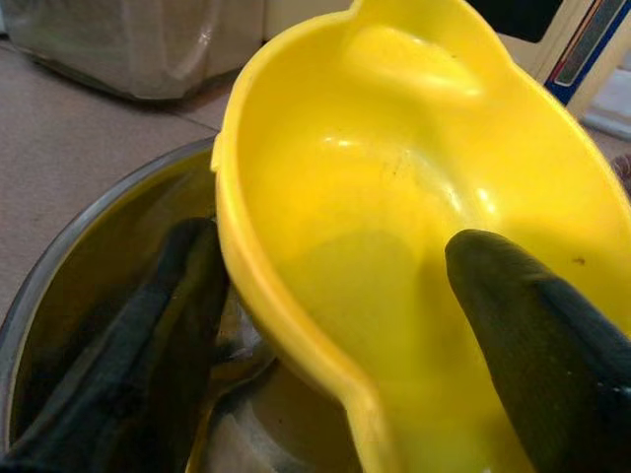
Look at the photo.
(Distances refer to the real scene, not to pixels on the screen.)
The direct distance between the spot at pixel (439, 32) and the spot at pixel (4, 390) works out to 15.7 cm.
The direct distance between the spot at pixel (576, 197) and the spot at pixel (416, 19) works out to 7.6 cm.
The direct distance between the spot at pixel (19, 293) and the spot at pixel (261, 274) works out to 9.6 cm.
As far as I can tell, the spot at pixel (4, 390) is 9.4 cm from the camera.
The depth of the spot at pixel (416, 19) is 12.7 cm.
The picture puts the spot at pixel (576, 197) at a depth of 12.4 cm.
